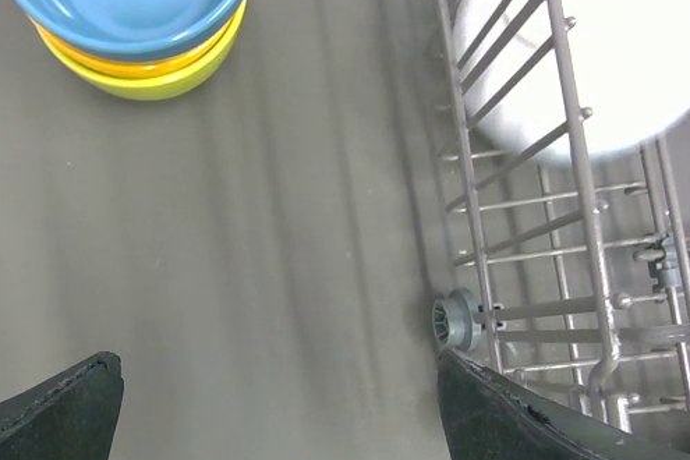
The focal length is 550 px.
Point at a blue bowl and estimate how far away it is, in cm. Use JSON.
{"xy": [119, 9], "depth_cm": 26.3}
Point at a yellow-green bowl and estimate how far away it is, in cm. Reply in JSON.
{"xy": [169, 85], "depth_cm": 27.4}
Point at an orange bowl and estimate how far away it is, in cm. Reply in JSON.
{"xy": [121, 70], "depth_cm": 24.9}
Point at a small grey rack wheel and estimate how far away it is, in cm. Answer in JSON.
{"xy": [456, 325], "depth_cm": 28.5}
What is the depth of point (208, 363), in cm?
31.0
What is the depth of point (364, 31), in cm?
33.4
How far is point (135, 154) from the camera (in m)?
0.322
